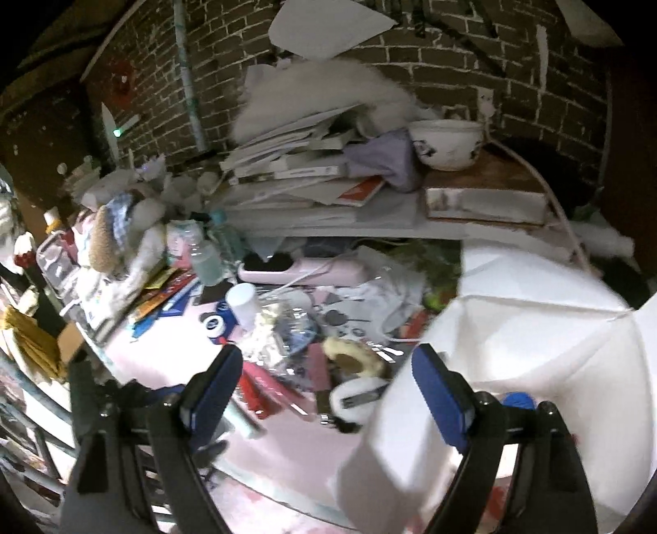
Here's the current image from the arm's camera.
(1) Need to know the nearer one: the spot at pixel x=158, y=203 or the blue cap near x=518, y=401.
Solution: The blue cap near x=518, y=401.
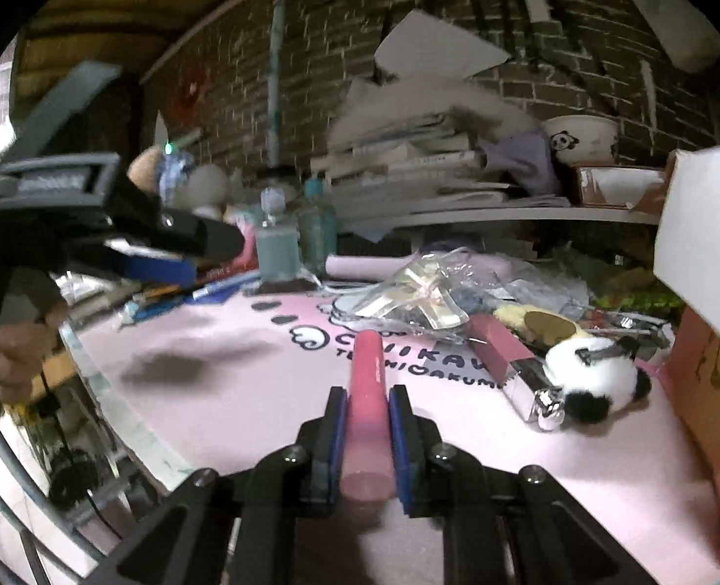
(2) Need to know the nearer one: the pink tube near x=366, y=402 or the crinkly cellophane packet near x=417, y=303.
Solution: The pink tube.
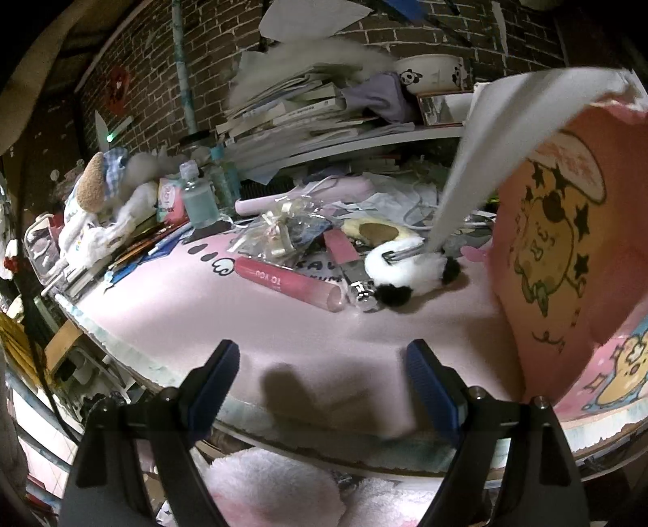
(3) Need to know the nearer one: the pink table mat near x=284, y=333 or the spot at pixel x=261, y=110.
Solution: The pink table mat near x=284, y=333.
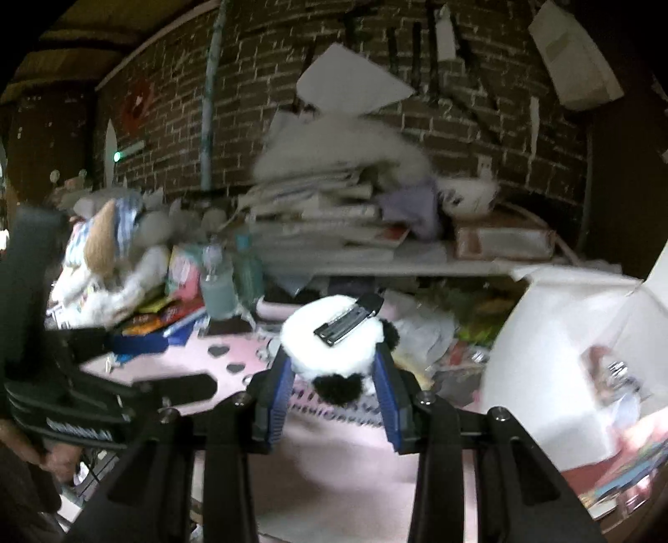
(4) Need to know the nearer one: the fluffy panda hair clip near x=334, y=346 or the spot at pixel x=420, y=313.
Solution: The fluffy panda hair clip near x=334, y=346.
